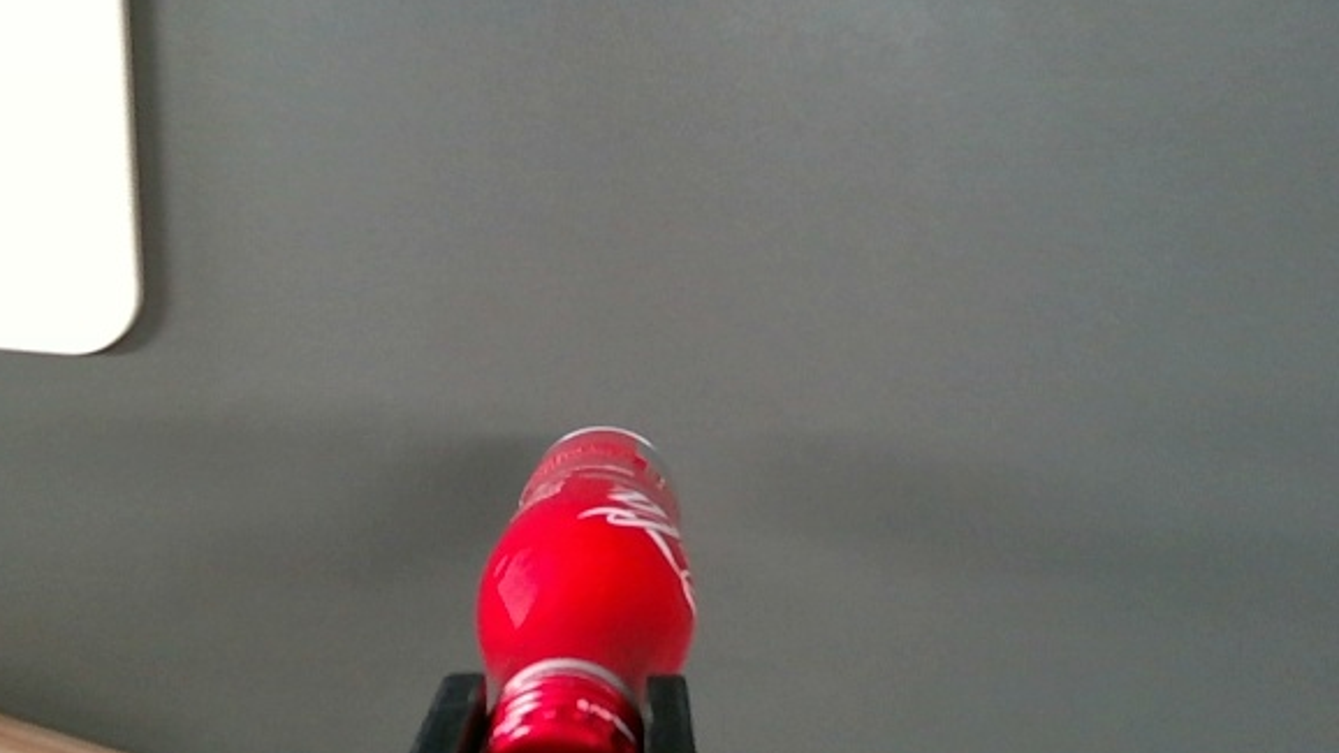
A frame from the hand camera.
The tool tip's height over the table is 29.1 centimetres.
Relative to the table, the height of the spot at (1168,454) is 0.0 centimetres.
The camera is 42.8 centimetres above the table.
